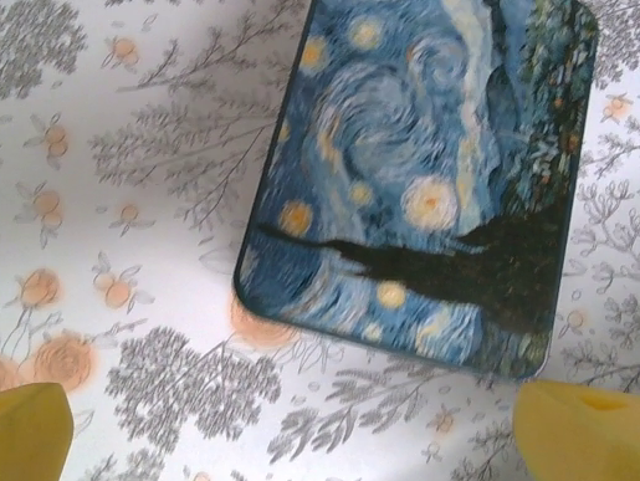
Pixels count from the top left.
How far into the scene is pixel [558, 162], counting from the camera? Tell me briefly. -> The depth of pixel [558, 162] is 0.206 metres.
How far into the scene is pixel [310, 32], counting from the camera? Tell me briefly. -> The depth of pixel [310, 32] is 0.197 metres.
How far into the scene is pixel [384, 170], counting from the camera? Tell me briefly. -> The depth of pixel [384, 170] is 0.194 metres.
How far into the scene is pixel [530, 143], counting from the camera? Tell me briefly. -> The depth of pixel [530, 143] is 0.205 metres.
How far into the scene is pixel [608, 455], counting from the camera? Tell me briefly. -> The depth of pixel [608, 455] is 0.080 metres.
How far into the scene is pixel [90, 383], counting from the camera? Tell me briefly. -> The depth of pixel [90, 383] is 0.238 metres.
